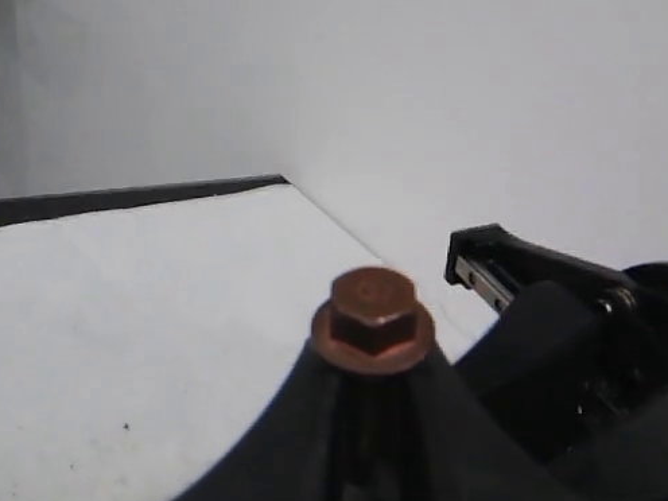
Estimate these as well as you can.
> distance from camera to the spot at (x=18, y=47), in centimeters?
Around 131.8 centimeters.
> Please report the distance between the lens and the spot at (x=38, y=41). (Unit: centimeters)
Around 127.3 centimeters.
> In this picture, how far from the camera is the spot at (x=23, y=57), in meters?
Around 1.314 meters.
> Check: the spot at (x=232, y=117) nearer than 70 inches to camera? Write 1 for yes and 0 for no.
1
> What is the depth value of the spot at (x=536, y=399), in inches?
Around 6.2 inches.
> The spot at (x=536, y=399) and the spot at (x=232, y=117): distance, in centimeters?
Around 91.4 centimeters.
